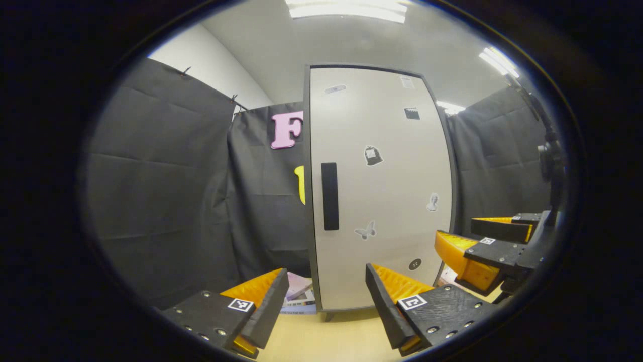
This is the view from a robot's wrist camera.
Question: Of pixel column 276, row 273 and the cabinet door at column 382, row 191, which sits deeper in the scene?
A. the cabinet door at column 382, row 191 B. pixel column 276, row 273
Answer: A

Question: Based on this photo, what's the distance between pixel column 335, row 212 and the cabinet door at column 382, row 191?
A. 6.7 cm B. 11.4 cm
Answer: B

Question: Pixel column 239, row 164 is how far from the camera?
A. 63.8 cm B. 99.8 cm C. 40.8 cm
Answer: B

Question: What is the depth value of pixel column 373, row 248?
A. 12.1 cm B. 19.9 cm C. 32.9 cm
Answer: C

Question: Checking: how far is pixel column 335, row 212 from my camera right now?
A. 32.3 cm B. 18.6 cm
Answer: A

